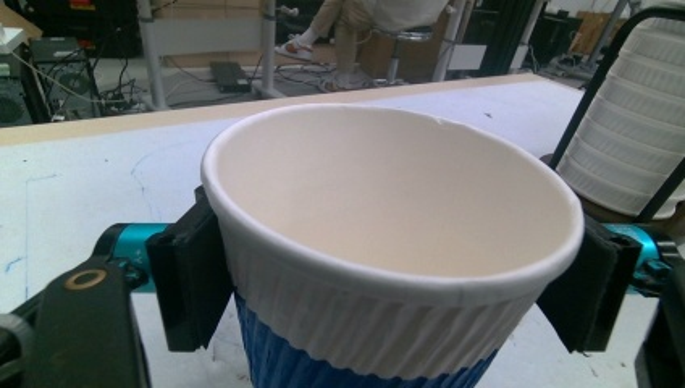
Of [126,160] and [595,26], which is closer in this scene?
[126,160]

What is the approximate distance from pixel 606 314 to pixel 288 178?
0.080 m

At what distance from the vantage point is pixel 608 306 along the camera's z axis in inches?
2.77

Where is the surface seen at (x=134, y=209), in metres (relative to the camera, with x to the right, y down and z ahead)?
(-0.112, 0.009, 0.189)

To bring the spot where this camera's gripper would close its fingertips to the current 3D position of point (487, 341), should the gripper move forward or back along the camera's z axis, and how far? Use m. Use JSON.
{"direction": "back", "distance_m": 0.051}

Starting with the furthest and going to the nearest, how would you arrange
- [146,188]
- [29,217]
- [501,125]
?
[501,125] > [146,188] > [29,217]

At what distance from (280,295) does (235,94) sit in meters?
2.059

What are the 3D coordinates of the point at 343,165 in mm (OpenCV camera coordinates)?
(1, -8, 100)

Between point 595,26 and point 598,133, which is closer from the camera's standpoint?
point 598,133

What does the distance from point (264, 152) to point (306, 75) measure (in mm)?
2453

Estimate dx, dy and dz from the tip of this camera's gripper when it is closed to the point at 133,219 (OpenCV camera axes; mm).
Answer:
(-120, 7, 70)

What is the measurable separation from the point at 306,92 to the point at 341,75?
0.241 m

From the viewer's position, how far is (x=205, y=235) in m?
0.072

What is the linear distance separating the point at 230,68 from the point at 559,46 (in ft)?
11.191

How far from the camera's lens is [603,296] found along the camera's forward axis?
0.070 meters

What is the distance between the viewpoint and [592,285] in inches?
2.76

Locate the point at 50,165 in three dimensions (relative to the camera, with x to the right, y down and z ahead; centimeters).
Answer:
(-17.6, -1.6, 21.0)

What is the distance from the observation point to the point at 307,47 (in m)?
2.040

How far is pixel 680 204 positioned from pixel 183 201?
0.333 m

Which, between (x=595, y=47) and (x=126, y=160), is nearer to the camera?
(x=126, y=160)

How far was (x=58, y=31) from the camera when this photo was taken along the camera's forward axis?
2054mm

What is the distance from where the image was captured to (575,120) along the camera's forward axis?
0.243m

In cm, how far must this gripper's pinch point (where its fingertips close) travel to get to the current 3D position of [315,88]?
222.4

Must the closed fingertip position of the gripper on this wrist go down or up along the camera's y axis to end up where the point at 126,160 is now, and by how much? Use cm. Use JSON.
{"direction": "up", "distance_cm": 2.7}

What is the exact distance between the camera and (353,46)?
6.592 ft

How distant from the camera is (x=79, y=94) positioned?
4.073 feet

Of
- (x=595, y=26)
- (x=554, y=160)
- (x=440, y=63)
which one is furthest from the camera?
(x=595, y=26)
